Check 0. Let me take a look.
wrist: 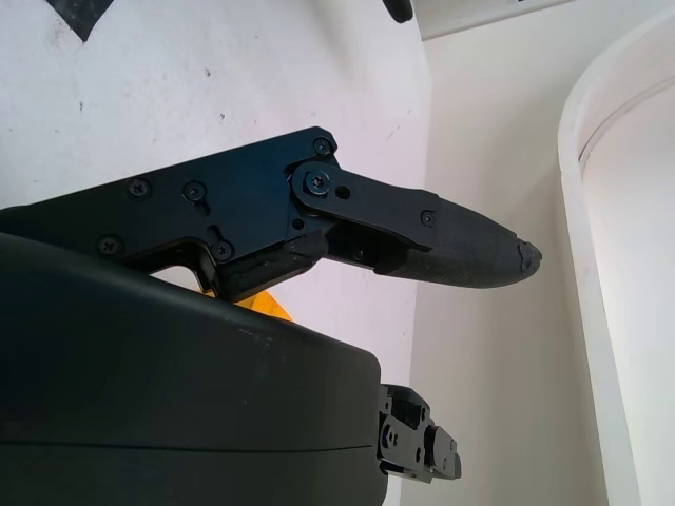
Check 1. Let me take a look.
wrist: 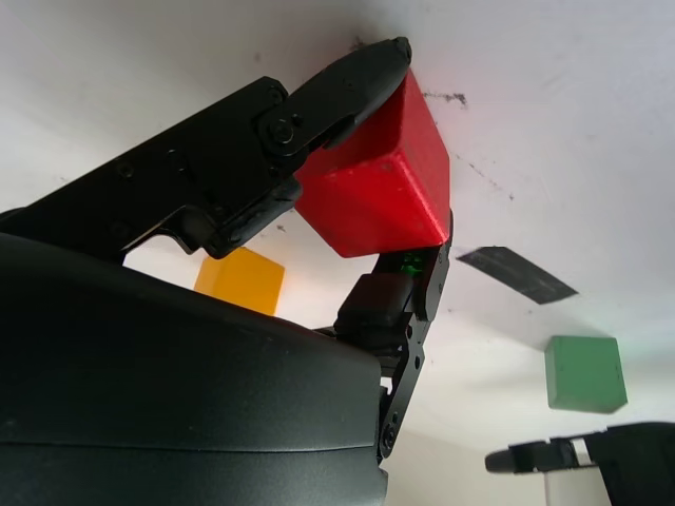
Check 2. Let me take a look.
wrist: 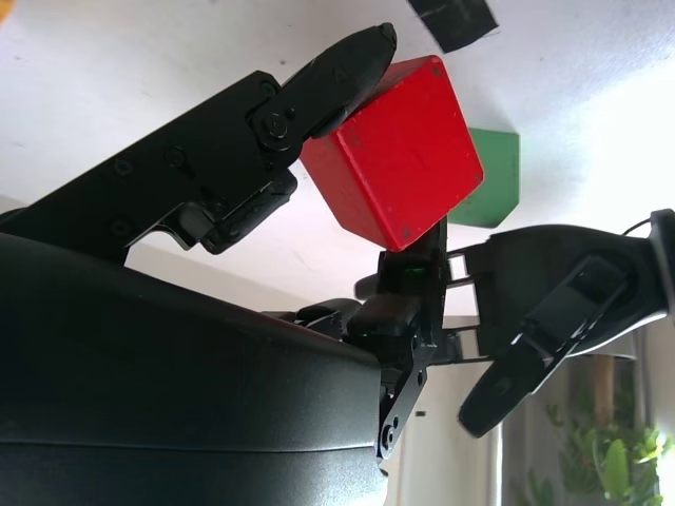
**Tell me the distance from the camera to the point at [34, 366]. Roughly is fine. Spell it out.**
Five centimetres.

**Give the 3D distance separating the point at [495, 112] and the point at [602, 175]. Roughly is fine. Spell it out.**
Eleven centimetres.

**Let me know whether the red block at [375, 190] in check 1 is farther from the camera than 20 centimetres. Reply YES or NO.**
NO.

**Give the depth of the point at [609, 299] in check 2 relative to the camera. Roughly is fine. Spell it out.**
Twenty-two centimetres.

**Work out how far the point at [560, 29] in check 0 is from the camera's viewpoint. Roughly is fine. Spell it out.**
One hundred eleven centimetres.

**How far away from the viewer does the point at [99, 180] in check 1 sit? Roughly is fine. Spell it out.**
Seven centimetres.

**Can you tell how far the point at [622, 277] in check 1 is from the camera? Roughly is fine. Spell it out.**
Twenty-five centimetres.

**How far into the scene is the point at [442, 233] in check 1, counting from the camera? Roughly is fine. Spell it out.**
Fourteen centimetres.

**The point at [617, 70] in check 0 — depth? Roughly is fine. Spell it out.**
Ninety-four centimetres.

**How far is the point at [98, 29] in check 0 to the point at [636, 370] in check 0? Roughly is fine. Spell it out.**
Seventy-nine centimetres.

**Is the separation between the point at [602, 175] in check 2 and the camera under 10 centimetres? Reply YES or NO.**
NO.

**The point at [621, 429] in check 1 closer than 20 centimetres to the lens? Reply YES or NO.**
NO.

